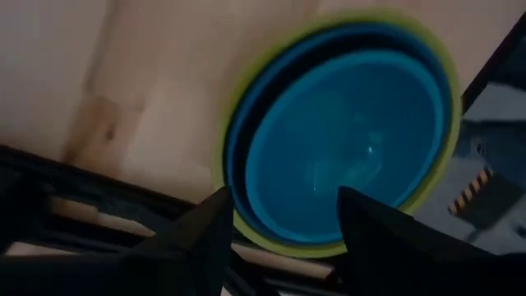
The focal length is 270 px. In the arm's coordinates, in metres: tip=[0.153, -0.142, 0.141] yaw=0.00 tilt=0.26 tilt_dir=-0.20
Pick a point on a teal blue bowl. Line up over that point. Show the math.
Teal blue bowl: pixel (353, 140)
Spot straight below the gripper: (251, 137)
Gap right in the picture ≈ 0.096 m
Gap up in the picture ≈ -0.022 m
Picture right, in the arm's axes = (cos(yaw), sin(yaw)) = (cos(0.00), sin(0.00)) = (1.000, 0.000)
Picture up, in the arm's axes = (-sin(yaw), cos(yaw)) = (0.000, 1.000)
Move = gap right × picture right + gap up × picture up = 0.096 × (1.000, 0.000) + (-0.022) × (0.000, 1.000) = (0.096, -0.022) m
Target = tip + move = (0.153, -0.142) + (0.096, -0.022) = (0.249, -0.164) m
Length of the move = √(0.096² + (-0.022)²) = 0.098 m
Already lined up (within 0.02 m)? 0.098 ≥ 0.02, so no
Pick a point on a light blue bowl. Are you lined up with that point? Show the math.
Light blue bowl: pixel (320, 152)
Spot straight below the gripper: (251, 137)
Gap right in the picture ≈ 0.067 m
Gap up in the picture ≈ -0.032 m
Picture right, in the arm's axes = (cos(yaw), sin(yaw)) = (cos(0.00), sin(0.00)) = (1.000, 0.000)
Picture up, in the arm's axes = (-sin(yaw), cos(yaw)) = (0.000, 1.000)
Move = gap right × picture right + gap up × picture up = 0.067 × (1.000, 0.000) + (-0.032) × (0.000, 1.000) = (0.067, -0.032) m
Target = tip + move = (0.153, -0.142) + (0.067, -0.032) = (0.220, -0.174) m
Length of the move = √(0.067² + (-0.032)²) = 0.074 m
Lined up (within 0.02 m)? 0.074 ≥ 0.02, so no
